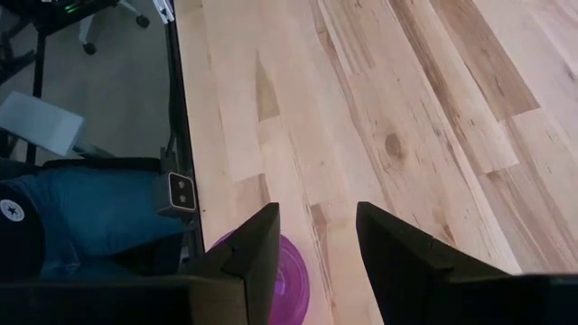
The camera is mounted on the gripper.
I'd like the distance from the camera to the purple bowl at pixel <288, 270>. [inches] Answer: It's 12.8 inches away.
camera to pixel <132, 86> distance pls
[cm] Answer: Its depth is about 171.5 centimetres.
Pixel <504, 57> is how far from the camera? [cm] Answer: The camera is 33.1 centimetres from pixel <504, 57>.
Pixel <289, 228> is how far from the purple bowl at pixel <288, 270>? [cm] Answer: Estimated: 4.6 centimetres.
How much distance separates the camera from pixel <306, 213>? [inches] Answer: Pixel <306, 213> sits about 13.4 inches away.
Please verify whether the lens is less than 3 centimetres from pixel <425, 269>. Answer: No.
